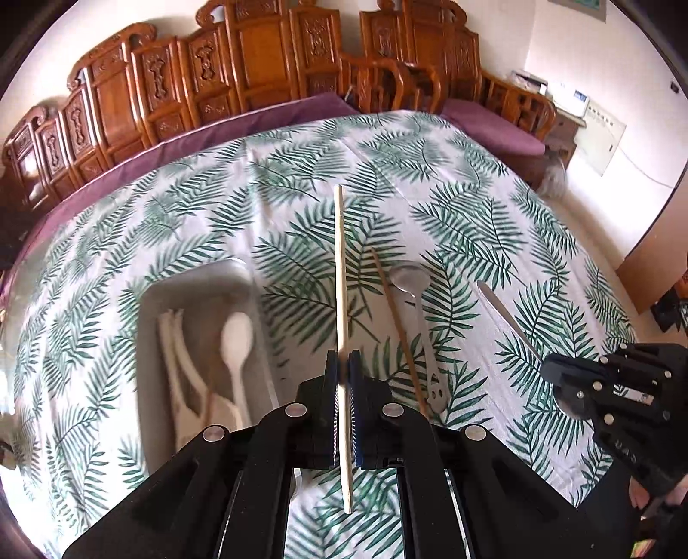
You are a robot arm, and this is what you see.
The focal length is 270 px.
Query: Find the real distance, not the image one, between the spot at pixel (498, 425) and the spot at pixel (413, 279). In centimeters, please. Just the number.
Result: 17.4
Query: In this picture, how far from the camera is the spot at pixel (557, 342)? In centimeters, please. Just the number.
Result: 23.2
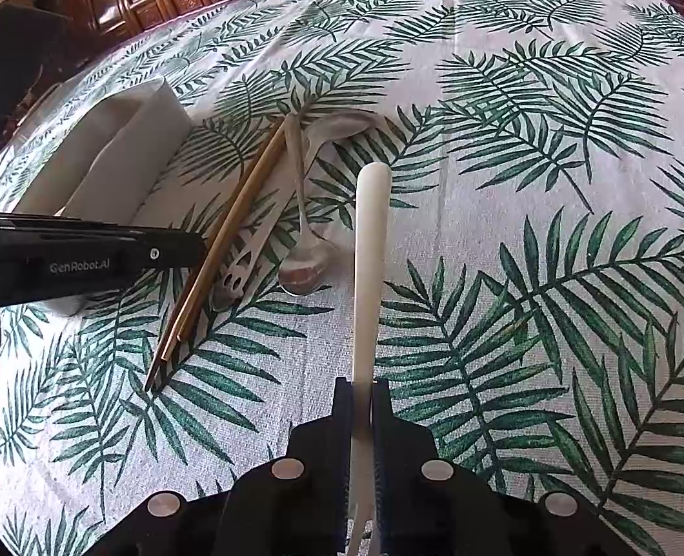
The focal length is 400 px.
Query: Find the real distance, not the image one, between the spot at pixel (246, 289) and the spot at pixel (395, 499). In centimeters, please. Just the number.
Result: 14.7
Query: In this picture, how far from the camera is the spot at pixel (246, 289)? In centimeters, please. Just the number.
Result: 20.0
